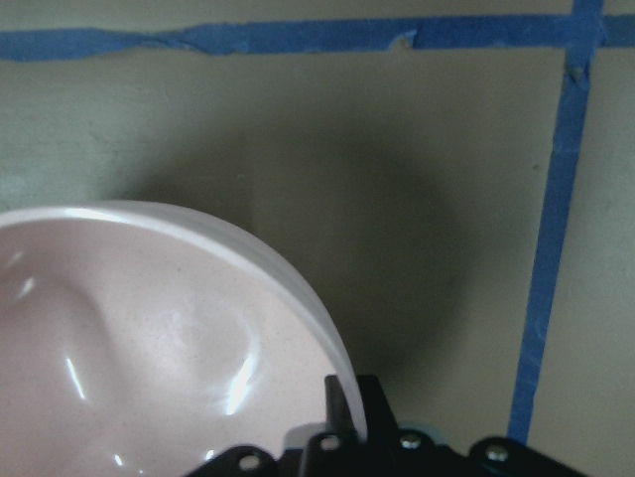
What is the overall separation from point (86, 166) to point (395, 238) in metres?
0.119

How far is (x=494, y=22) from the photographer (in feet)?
0.488

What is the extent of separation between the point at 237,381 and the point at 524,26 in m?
0.169

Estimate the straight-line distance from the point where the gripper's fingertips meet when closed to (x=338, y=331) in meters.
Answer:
0.038

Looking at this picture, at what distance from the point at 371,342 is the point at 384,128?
0.290ft

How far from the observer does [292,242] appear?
17.8cm

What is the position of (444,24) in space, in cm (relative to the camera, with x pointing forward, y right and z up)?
(14.9, 3.9, 6.9)

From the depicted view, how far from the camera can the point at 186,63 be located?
0.512ft

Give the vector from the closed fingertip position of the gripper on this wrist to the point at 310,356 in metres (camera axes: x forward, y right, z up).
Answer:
(0.014, -0.016, 0.014)

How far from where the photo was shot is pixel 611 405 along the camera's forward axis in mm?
201

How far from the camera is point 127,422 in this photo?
19.6 cm

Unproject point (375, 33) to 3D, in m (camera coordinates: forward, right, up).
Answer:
(0.151, 0.017, 0.066)

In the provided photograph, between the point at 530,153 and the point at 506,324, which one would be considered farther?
the point at 506,324

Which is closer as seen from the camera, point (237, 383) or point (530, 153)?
point (530, 153)

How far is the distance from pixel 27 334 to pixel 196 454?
0.085m

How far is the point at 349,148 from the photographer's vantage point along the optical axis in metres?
0.165

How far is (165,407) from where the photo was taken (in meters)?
0.197

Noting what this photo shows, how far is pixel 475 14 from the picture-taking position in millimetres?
148

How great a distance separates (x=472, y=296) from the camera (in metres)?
0.184

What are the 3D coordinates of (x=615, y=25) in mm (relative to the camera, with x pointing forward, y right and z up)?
(148, 95, 68)

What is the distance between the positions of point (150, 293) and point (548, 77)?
0.165 metres

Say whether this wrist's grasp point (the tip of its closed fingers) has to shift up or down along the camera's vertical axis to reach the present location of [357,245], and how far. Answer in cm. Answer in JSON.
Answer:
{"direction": "up", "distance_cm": 5.6}

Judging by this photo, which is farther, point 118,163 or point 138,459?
point 138,459

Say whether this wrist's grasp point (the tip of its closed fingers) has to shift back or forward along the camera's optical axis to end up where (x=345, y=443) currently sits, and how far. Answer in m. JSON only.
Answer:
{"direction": "back", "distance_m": 0.046}

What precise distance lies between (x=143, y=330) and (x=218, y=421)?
0.166 ft
